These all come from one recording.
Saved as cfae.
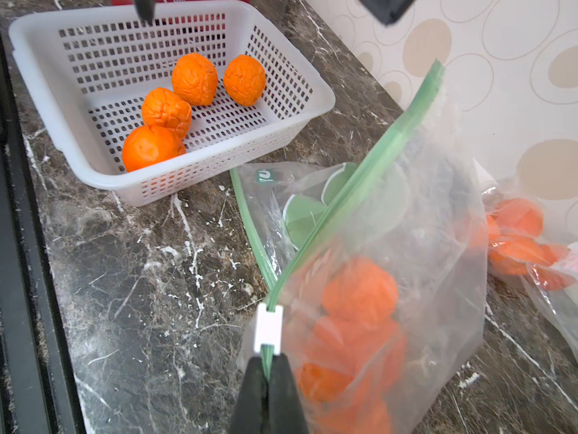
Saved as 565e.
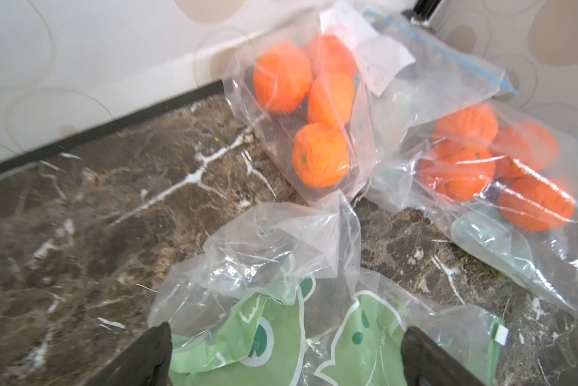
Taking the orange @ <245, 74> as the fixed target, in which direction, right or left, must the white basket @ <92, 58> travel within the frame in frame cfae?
right

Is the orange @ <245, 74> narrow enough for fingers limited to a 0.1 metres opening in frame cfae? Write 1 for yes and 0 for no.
1

